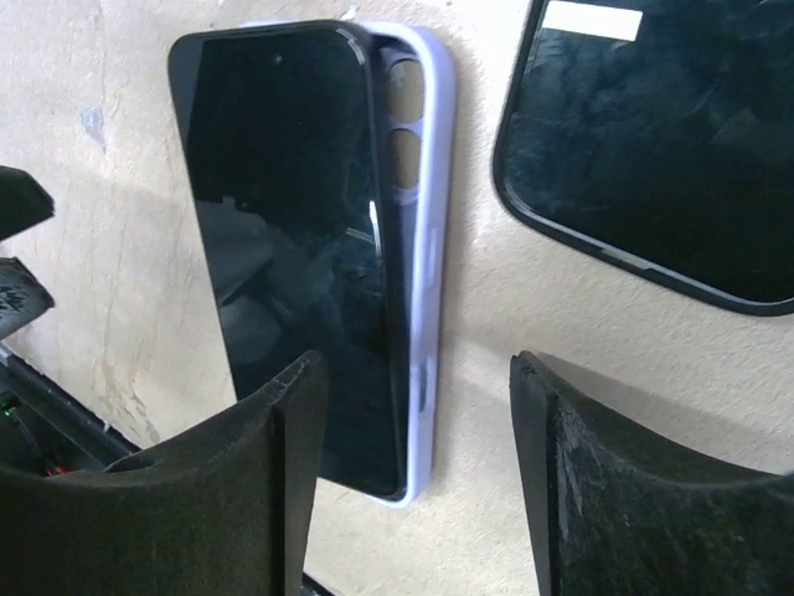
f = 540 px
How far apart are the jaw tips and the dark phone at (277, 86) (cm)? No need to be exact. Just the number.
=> 8
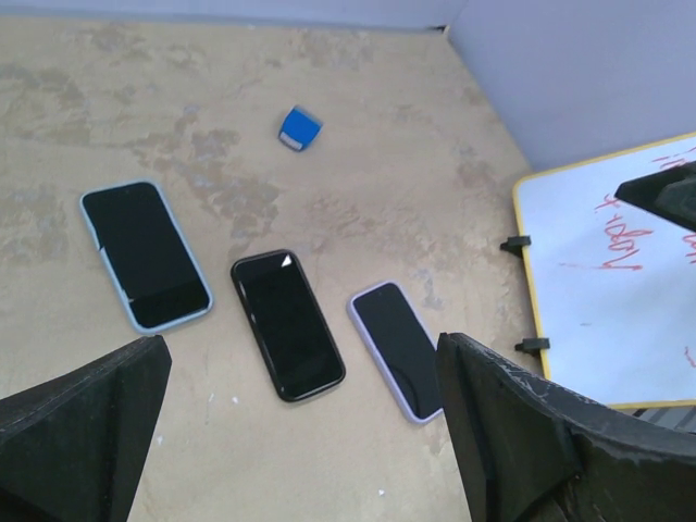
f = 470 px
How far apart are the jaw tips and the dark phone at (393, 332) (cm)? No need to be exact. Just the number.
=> 38
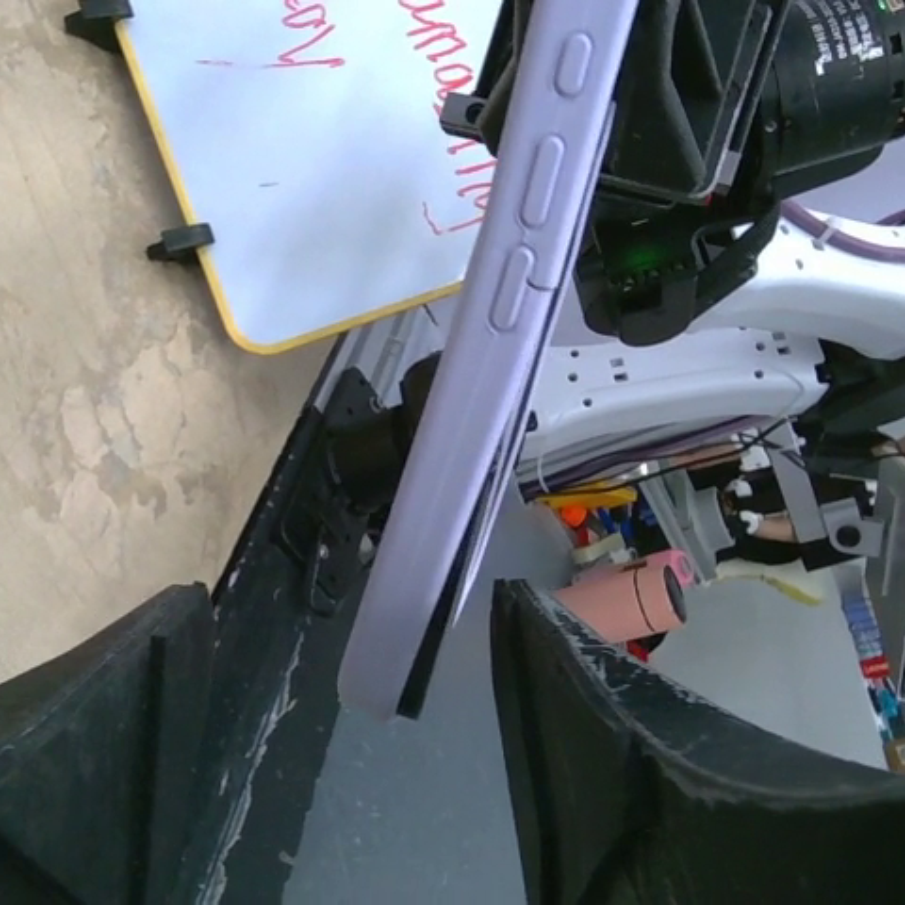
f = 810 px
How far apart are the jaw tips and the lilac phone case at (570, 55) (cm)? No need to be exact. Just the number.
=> 9
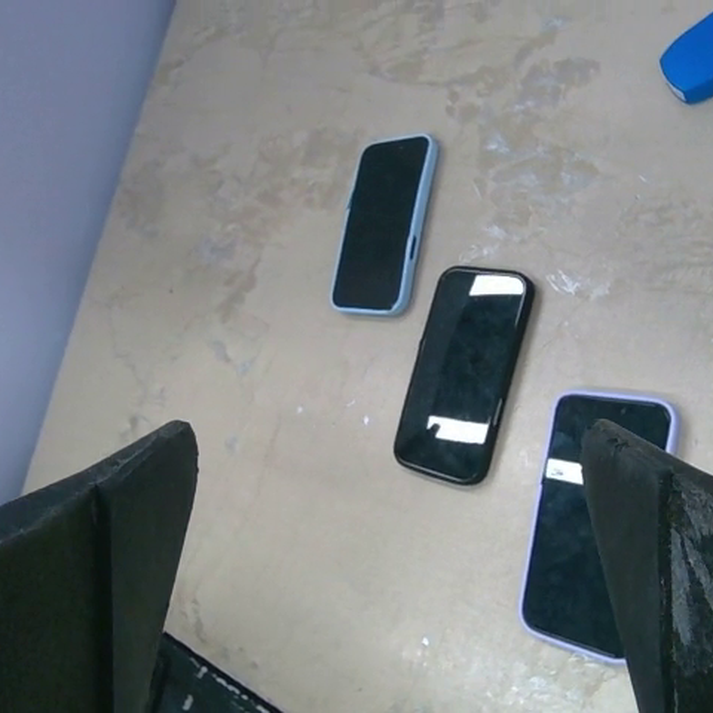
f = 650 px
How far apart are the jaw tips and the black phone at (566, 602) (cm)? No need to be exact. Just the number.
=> 28
